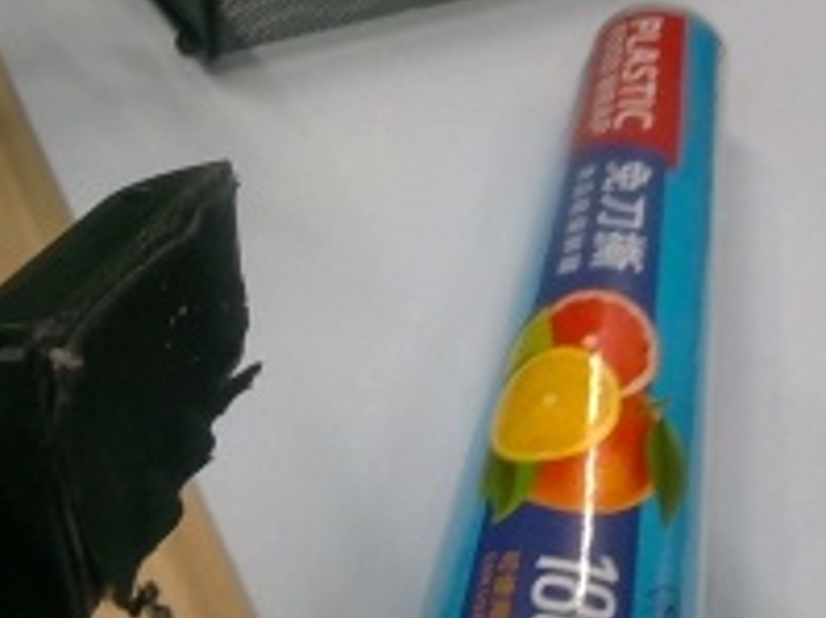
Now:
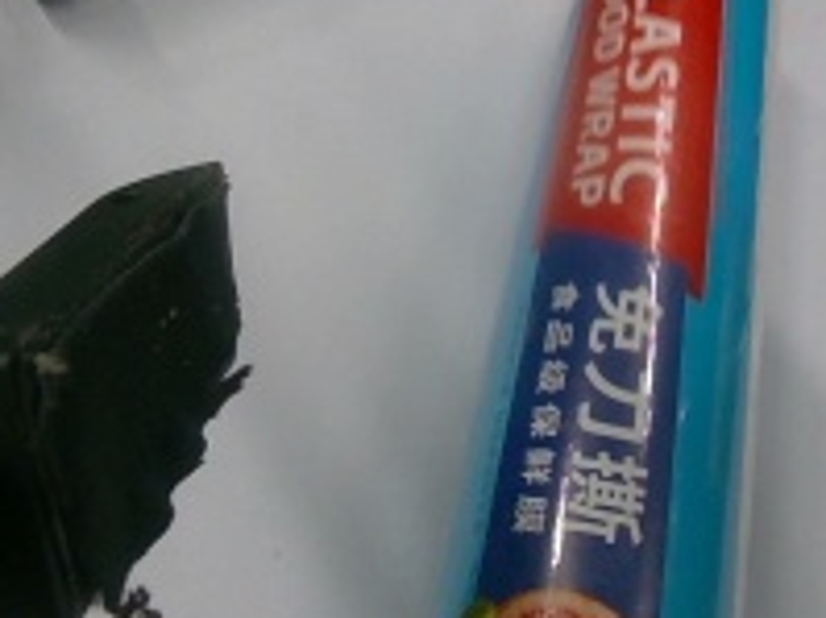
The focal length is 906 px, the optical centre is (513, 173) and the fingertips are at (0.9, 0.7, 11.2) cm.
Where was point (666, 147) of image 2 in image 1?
[651, 102]
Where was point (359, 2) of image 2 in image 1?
[428, 82]
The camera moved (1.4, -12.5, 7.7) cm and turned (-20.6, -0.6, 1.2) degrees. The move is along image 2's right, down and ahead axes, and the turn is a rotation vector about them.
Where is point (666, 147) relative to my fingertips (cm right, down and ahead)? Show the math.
Same point in image 1: (651, 102)
Lens distortion: small
With the camera's turn undone = (651, 102) rotated by (20.6, 0.6, -1.2) degrees = (670, -255)
Shift in y = -255 - 147 = -402 px
Pixels from centre = -255 - 173 = -428 px
Depth = (focal length * move down - pixels from centre * move ahead) / shift = (906 * (-12.5) - (-428) * 7.7) / (-402) = (-11325 - (-3295.6)) / (-402) = -8029.4 / (-402) = 20.0 cm
Right of the camera = (x - centre x) * depth / focal length = (666 - 513) * 20.0 / 906 = 3.4 cm
Down from the camera = (y - centre y) * depth / focal length = (147 - 173) * 20.0 / 906 = -0.6 cm
From the fingertips = (right, down, depth) - fingertips = (3.4, -0.6, 20.0) - (0.9, 0.7, 11.2) = (2.5, -1.3, 8.8) cm
If I closed now, would that point be between the fingertips? no
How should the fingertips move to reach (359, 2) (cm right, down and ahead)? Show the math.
Same point in image 1: (428, 82)
Lens distortion: small
With the camera's turn undone = (428, 82) rotated by (20.6, 0.6, -1.2) degrees = (423, -273)
Shift in y = -273 - 2 = -275 px
Pixels from centre = -273 - 173 = -446 px
Depth = (focal length * move down - pixels from centre * move ahead) / shift = (906 * (-12.5) - (-446) * 7.7) / (-275) = (-11325 - (-3434.2)) / (-275) = -7890.8 / (-275) = 28.7 cm
Right of the camera = (x - centre x) * depth / focal length = (359 - 513) * 28.7 / 906 = -4.9 cm
Down from the camera = (y - centre y) * depth / focal length = (2 - 173) * 28.7 / 906 = -5.4 cm
From the fingertips = (right, down, depth) - fingertips = (-4.9, -5.4, 28.7) - (0.9, 0.7, 11.2) = (-5.8, -6.1, 17.5) cm
If I closed now, would that point be between the fingertips? no
